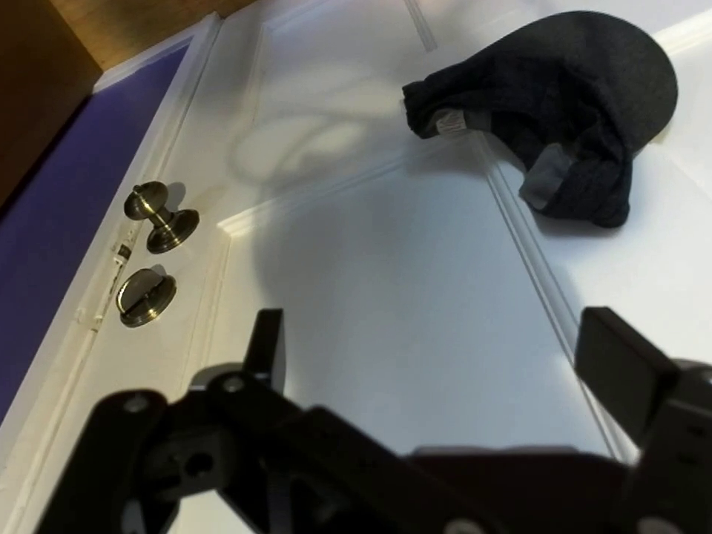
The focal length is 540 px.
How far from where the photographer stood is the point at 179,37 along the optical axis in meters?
1.32

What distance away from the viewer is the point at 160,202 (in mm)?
590

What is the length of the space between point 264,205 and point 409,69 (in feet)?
0.84

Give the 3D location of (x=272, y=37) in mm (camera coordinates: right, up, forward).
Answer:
(-163, 446, 1053)

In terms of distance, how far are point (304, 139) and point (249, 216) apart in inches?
5.21

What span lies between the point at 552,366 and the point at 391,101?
40.0cm

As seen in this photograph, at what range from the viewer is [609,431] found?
0.29m

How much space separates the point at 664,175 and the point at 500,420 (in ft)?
0.70

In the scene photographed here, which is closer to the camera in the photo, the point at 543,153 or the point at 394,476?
the point at 394,476

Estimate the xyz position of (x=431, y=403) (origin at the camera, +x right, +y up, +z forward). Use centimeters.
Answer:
(4.7, -8.5, 34.3)

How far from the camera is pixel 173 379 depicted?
44.4 cm

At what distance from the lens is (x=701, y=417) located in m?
0.10

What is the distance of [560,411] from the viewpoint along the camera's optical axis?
302 millimetres

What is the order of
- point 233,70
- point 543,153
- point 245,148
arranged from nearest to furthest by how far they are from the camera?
point 543,153 → point 245,148 → point 233,70

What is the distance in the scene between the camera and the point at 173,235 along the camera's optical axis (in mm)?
603

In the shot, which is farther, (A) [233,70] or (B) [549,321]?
(A) [233,70]

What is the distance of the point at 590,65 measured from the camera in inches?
15.59

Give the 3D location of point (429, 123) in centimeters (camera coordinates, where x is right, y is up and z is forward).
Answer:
(6.7, 13.1, 50.1)

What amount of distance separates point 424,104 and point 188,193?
0.34m

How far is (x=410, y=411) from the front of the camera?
345 millimetres

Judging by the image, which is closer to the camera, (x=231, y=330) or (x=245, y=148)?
(x=231, y=330)

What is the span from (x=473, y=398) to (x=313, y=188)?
1.002 ft

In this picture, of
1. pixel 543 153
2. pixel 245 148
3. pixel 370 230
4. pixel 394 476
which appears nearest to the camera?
pixel 394 476
